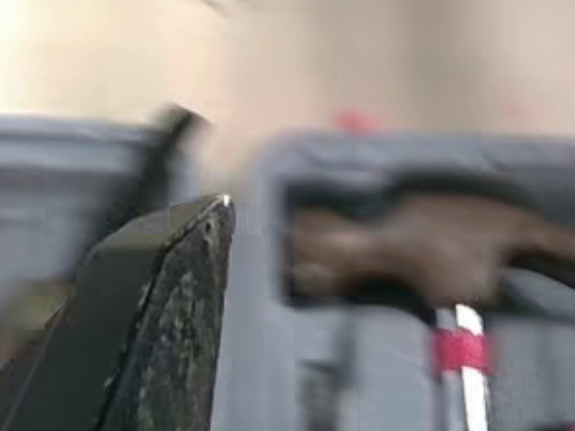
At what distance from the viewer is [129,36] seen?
0.673ft

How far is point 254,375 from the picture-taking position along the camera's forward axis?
15.4 centimetres

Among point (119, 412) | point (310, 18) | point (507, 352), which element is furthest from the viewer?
point (310, 18)

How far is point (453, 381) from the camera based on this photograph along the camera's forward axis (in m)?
0.153

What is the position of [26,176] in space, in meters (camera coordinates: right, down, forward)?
(-0.054, -0.008, 0.166)

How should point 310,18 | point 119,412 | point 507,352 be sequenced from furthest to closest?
point 310,18
point 507,352
point 119,412

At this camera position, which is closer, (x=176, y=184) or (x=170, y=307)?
(x=170, y=307)

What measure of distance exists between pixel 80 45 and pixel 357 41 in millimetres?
73

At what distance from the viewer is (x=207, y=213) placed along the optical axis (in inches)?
3.57

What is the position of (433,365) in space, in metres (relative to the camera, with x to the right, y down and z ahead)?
(0.029, 0.030, 0.154)

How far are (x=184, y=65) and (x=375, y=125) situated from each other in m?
0.053

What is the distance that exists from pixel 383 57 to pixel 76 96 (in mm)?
80

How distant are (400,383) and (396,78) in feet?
0.280

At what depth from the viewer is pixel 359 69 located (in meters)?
0.204

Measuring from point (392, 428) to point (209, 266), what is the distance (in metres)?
0.074

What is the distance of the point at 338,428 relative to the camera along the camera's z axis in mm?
151

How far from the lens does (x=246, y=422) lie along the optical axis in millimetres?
150

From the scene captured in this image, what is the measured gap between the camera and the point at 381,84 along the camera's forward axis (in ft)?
0.661

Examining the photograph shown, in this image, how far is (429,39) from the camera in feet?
0.682

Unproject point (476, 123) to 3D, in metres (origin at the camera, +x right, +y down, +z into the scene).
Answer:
(0.050, -0.024, 0.196)

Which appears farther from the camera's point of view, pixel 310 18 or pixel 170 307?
pixel 310 18

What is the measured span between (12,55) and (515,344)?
143mm
